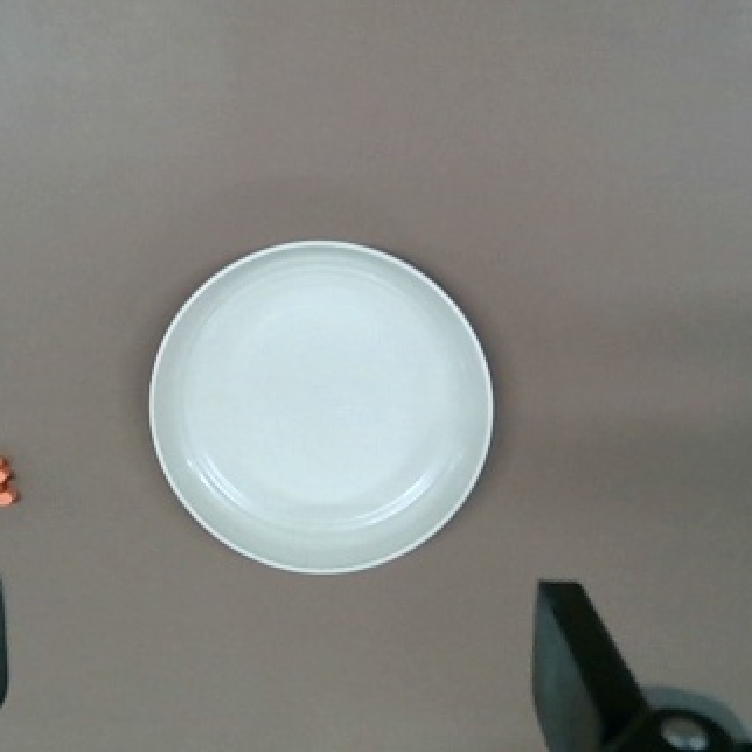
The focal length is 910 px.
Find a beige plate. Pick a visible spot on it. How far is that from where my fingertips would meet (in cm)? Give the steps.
Where the fingertips would meet: pixel (278, 601), depth ~ 16.4 cm
Beige plate: pixel (321, 407), depth ~ 54.1 cm
Forward = object depth - fingertip depth = 54.1 - 16.4 = 37.7 cm
Right of the fingertips ~ 0.1 cm
Down from the fingertips ~ 2.1 cm
Total distance = sqrt(forward**2 + right**2 + down**2) = sqrt(37.7**2 + 0.1**2 + 2.1**2) = 37.8 cm
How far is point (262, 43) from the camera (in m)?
0.515
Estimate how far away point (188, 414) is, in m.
0.540
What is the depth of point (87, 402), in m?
0.551
